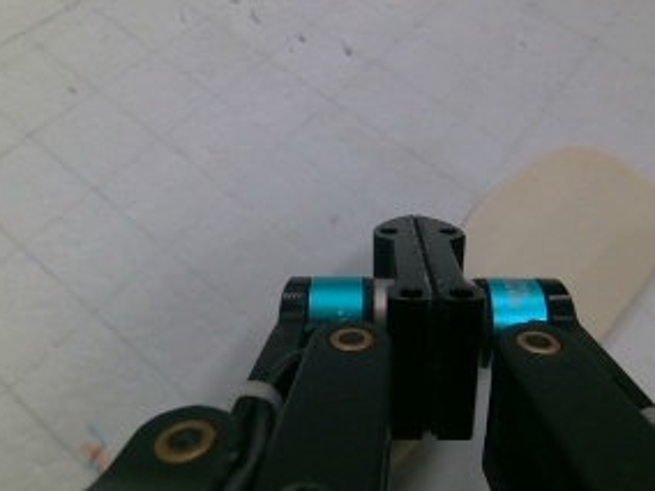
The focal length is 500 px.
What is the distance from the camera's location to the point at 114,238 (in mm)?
116

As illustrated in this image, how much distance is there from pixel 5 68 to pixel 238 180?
7.1cm

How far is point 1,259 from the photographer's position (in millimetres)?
113

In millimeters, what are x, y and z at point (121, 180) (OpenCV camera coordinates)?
(-49, -15, 123)

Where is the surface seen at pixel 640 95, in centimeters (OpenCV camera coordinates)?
(9.6, -4.6, 14.5)

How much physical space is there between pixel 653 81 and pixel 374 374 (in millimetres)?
146

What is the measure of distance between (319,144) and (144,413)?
0.07 metres

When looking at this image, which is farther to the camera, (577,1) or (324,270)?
(577,1)

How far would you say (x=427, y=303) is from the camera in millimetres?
75

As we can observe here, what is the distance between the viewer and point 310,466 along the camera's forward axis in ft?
0.16

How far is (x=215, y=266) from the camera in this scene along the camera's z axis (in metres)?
0.11

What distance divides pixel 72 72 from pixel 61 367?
80mm

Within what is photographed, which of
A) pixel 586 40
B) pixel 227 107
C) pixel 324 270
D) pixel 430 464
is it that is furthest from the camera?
pixel 586 40

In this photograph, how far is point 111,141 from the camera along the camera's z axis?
12.8 cm

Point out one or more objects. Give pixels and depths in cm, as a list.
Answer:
- thin beige card [580,231]: 12.2 cm

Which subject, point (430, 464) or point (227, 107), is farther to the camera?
point (227, 107)

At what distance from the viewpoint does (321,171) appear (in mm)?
127

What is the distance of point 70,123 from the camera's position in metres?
0.13
